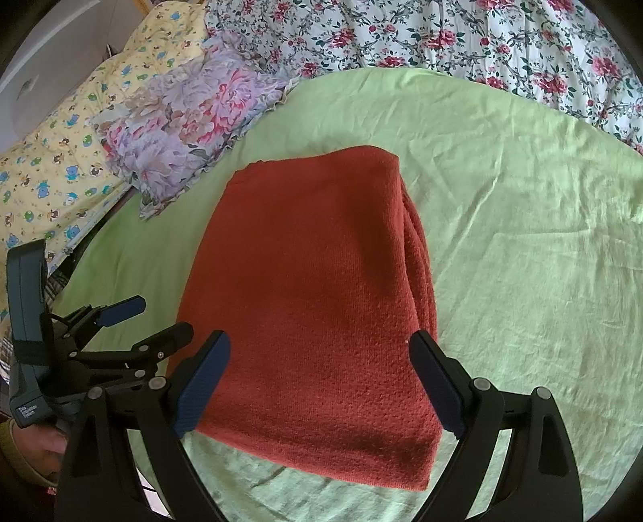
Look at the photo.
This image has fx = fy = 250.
**Question:** Estimate depth: the point at 457,198.
**Answer:** 210mm.

**Question:** how much further is the point at 417,143 than the point at 402,411 from the cam
**Answer:** 134mm.

**Question:** I'd like the distance from the camera to the point at 234,159.
**Answer:** 374mm.

**Question:** How far away from the viewer does the point at 259,275 sit?
**Answer:** 198mm.

**Question:** how far is the point at 467,255 from the point at 417,143 in real life
**Answer:** 153mm.

**Question:** Please tell me the depth of the point at 467,255 as seen from the camera.
**Answer:** 184mm.

**Question:** i need the depth for the point at 291,274
**Answer:** 188mm.

